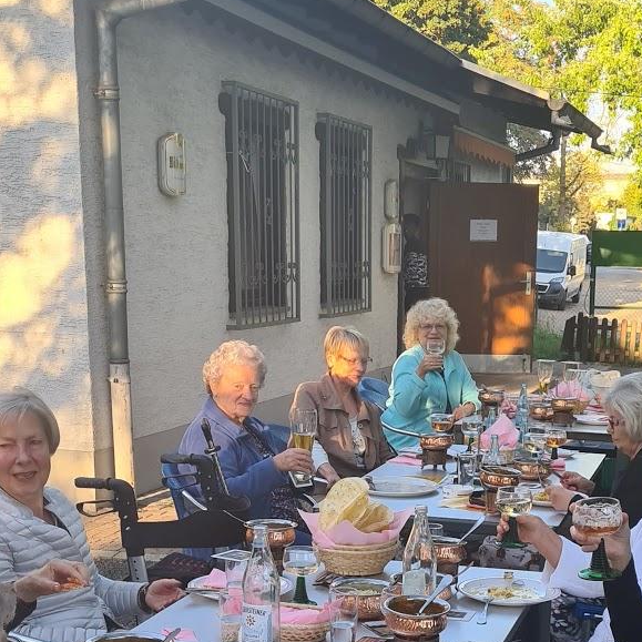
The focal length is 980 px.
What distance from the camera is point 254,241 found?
8.16m

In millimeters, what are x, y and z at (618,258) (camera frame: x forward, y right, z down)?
(14095, 4375, -916)

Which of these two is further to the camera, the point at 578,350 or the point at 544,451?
the point at 578,350

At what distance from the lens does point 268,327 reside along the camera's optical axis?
8.35 m

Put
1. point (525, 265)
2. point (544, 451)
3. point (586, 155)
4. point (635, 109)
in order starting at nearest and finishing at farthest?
point (544, 451)
point (525, 265)
point (635, 109)
point (586, 155)

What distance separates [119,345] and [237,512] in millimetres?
2770

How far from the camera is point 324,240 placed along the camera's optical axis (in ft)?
31.4

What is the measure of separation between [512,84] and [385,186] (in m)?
2.04

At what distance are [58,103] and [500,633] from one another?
15.1ft

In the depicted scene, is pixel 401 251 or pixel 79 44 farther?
pixel 401 251

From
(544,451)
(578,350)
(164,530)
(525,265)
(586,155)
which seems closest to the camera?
(164,530)

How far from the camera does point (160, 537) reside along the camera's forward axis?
12.0 feet

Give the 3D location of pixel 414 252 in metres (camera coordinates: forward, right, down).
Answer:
(12.71, 1.22, -0.89)

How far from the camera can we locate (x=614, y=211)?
48.2 metres

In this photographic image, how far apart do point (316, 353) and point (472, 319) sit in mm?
2985

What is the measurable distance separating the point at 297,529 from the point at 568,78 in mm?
20228

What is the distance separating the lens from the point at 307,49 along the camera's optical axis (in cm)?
840

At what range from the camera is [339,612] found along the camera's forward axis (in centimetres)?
264

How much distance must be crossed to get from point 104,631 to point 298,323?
19.9 ft

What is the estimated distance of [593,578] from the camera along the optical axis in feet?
10.2

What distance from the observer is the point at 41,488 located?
3.10 m

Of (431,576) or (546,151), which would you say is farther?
(546,151)

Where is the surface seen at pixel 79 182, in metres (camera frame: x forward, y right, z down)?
(6.10, -1.43, -0.83)
